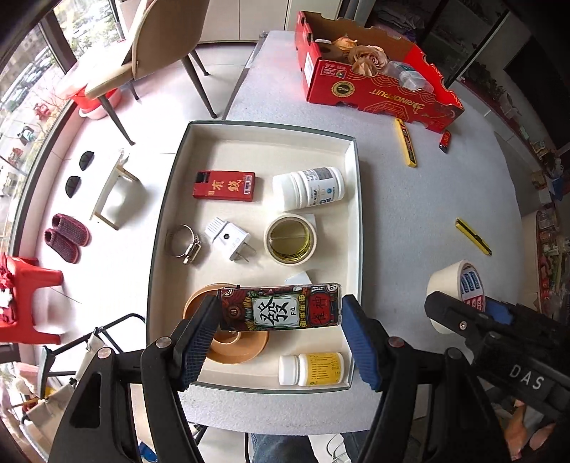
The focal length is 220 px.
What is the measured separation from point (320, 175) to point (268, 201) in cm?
6.5

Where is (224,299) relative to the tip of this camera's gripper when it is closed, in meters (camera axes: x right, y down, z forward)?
(-0.029, -0.005, -0.019)

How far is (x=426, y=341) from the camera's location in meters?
0.23

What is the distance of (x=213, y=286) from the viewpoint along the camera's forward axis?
198 millimetres

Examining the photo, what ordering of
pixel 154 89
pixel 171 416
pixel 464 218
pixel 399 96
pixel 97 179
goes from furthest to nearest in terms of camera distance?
pixel 154 89 → pixel 97 179 → pixel 464 218 → pixel 399 96 → pixel 171 416

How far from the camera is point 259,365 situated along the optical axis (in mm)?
207

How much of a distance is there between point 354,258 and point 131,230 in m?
0.85

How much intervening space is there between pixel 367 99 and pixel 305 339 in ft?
1.15

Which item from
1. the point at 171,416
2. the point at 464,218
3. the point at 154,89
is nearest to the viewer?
the point at 171,416

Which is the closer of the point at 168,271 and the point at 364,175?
the point at 168,271

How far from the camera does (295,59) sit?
1.040ft

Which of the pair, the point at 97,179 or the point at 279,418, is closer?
the point at 279,418

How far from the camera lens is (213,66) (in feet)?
3.19

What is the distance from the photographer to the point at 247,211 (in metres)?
0.24

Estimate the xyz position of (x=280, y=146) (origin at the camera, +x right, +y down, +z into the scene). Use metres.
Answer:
(0.001, -0.122, 0.259)

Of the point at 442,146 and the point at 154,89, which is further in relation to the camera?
the point at 154,89

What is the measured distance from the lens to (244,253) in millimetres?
227

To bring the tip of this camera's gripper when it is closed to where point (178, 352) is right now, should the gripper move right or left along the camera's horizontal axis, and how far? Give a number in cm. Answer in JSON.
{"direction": "left", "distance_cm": 3.7}

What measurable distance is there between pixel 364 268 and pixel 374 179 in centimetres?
12.4

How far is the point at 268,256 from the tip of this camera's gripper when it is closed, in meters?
0.10

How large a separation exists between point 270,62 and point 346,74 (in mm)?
173

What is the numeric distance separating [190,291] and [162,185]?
75.2 centimetres

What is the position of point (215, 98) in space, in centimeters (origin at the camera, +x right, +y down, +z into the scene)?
(-32.8, -73.8, 90.9)

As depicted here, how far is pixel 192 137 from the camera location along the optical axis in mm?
237

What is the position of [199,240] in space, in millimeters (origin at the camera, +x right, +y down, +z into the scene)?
(-87, -2, 226)

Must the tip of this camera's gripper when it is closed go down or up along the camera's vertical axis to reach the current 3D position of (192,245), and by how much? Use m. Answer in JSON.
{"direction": "up", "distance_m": 0.032}

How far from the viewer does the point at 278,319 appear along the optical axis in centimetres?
11.0
